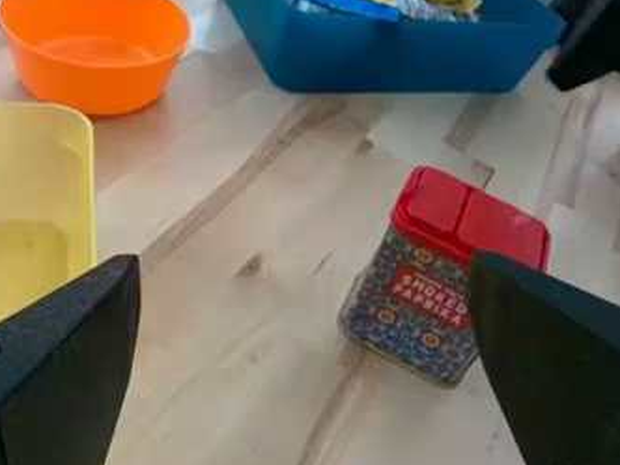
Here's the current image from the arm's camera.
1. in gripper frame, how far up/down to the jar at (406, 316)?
Go 10.2 cm down.
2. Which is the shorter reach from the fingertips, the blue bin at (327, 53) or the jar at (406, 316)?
Pretty sure it's the jar.
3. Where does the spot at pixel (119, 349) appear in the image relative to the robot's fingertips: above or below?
The spot at pixel (119, 349) appears below the robot's fingertips in the image.
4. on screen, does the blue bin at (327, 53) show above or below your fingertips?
In the image, the blue bin at (327, 53) is above the fingertips.
